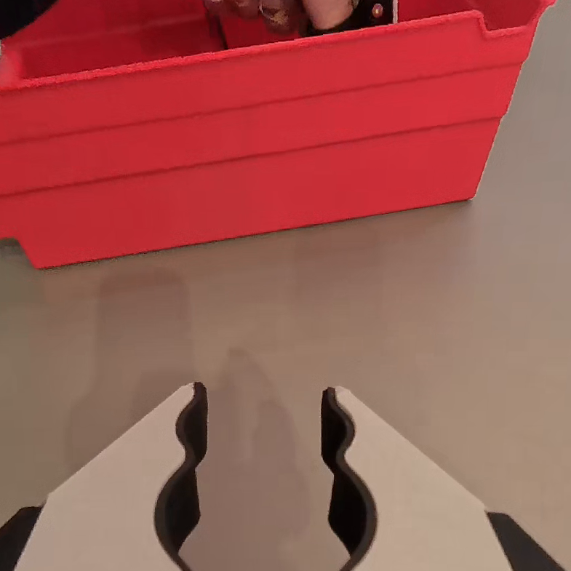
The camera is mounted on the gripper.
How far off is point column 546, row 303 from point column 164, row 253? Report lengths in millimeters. Roughly 214 mm.
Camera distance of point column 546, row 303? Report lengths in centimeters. Roughly 31.3 cm.
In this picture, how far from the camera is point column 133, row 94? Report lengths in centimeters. Roughly 29.6 cm.
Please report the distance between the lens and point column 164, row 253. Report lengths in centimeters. Roughly 36.5 cm.
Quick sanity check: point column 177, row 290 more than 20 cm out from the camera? Yes.
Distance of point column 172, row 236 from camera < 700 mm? Yes.
